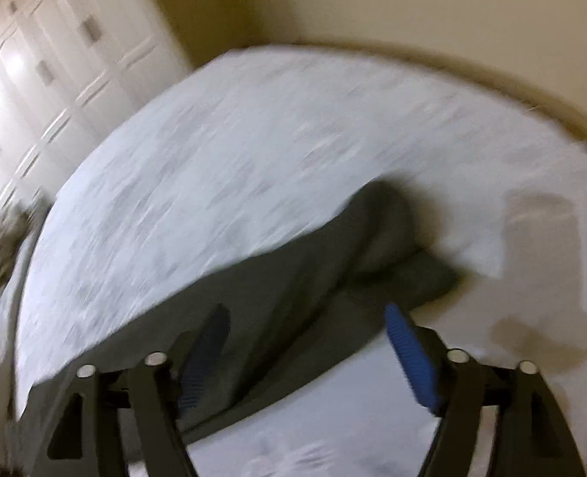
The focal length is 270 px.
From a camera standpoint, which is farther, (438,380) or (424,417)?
(424,417)

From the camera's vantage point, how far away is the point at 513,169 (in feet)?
0.652

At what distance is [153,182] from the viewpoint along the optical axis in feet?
1.490

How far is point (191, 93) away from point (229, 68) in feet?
0.583

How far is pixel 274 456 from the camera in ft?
0.472

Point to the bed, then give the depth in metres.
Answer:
(263, 147), 0.367 metres

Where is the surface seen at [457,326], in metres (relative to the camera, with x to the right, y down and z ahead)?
(0.113, 0.062, 0.152)

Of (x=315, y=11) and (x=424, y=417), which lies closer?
(x=424, y=417)

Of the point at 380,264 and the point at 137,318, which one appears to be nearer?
the point at 380,264

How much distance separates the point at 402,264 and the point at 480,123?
22.8cm

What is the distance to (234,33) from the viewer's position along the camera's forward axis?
2.838 m

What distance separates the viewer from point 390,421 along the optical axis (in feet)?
0.442

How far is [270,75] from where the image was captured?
57.1cm

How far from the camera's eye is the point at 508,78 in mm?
842

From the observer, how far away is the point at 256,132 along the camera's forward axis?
40.0cm

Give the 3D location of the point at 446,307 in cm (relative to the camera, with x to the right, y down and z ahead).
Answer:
(10.9, 5.0, 16.4)

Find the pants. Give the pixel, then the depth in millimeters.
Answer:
(307,280), 210 millimeters

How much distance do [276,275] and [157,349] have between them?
0.148m

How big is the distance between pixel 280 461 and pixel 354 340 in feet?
0.357
